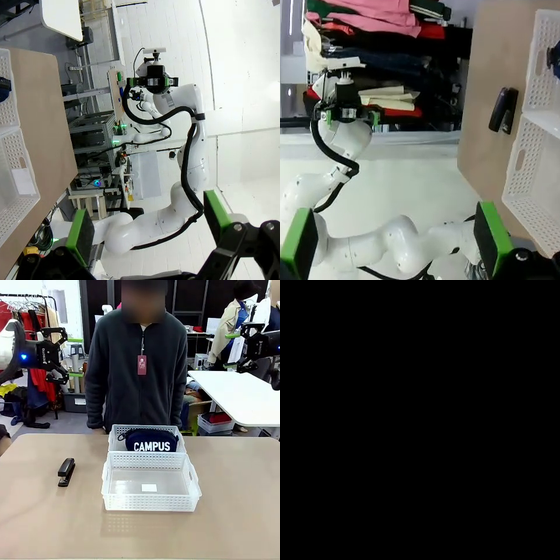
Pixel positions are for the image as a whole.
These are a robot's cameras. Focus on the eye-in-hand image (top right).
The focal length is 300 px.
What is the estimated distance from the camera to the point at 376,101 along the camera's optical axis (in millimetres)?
2030

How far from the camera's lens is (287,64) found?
5.41 metres

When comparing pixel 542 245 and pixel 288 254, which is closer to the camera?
pixel 288 254

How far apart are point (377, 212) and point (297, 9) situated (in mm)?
5013

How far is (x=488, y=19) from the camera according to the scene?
0.85 meters

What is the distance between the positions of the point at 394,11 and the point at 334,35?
0.42m

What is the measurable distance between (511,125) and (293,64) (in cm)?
557.6

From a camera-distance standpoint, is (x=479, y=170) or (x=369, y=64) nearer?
(x=479, y=170)

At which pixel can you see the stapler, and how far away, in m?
(504, 111), 0.748 m

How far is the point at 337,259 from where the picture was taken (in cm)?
91.6

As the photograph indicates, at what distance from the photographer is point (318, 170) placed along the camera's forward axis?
197.1 centimetres

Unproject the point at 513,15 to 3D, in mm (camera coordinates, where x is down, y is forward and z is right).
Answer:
(-318, 719, 249)

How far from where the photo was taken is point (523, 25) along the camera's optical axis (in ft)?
2.24

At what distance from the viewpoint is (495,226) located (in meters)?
0.12

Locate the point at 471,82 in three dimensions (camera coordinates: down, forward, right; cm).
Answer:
(-18.8, 98.0, 17.3)

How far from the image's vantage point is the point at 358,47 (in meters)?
1.79

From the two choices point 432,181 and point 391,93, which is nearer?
point 391,93

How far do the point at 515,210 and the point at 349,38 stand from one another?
1.52 metres
